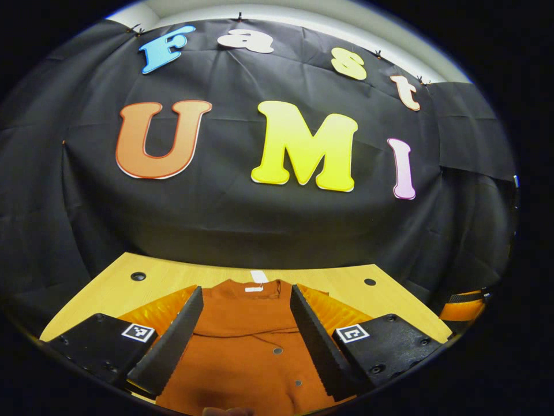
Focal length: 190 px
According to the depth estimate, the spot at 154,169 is 43.5 cm from the camera.
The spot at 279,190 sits 53.0 cm from the camera.
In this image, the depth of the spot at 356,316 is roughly 8.7 cm.
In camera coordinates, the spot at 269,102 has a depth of 47.4 cm.
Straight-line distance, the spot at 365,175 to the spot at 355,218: 17.0 cm.
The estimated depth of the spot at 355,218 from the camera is 60.9 cm.
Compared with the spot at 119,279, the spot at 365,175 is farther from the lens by 22.0 cm.
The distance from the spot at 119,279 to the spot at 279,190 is 58.6 cm.
